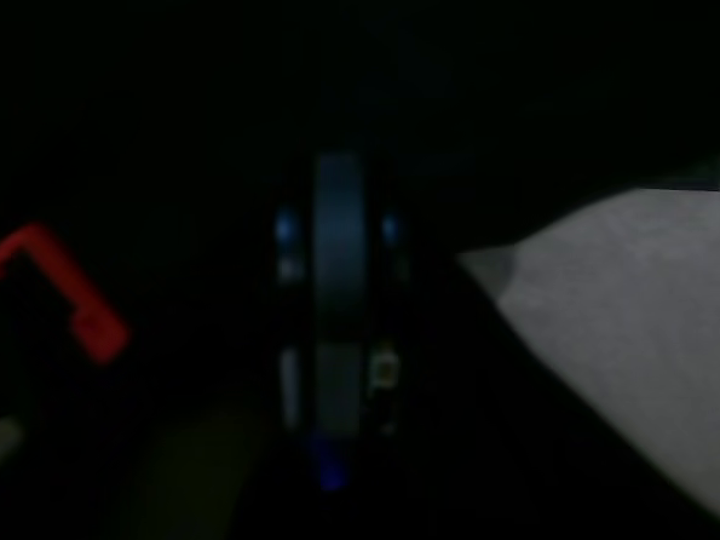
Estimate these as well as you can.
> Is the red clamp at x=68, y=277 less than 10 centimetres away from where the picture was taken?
No.
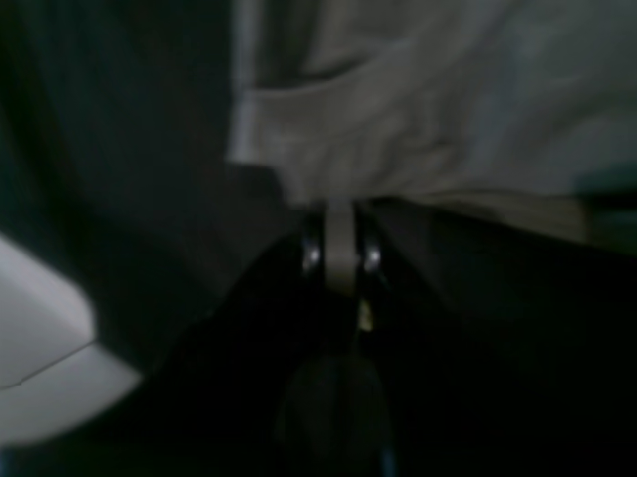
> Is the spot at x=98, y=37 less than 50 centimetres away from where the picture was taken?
Yes.
